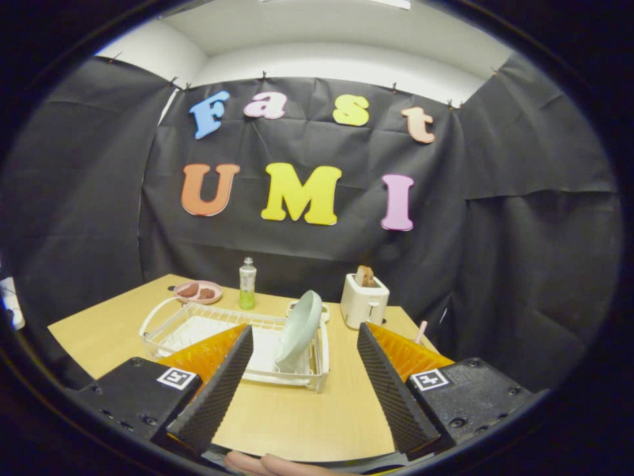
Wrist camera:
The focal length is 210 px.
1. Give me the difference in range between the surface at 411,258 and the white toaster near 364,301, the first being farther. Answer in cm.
33.3 cm
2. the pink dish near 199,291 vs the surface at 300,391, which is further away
the pink dish near 199,291
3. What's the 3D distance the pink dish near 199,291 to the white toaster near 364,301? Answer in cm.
65.7 cm
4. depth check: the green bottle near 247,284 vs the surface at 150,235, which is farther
the surface at 150,235
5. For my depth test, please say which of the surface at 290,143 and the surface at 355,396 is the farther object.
the surface at 290,143
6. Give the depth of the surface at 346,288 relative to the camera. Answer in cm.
79.1 cm
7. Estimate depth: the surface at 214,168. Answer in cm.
91.1 cm
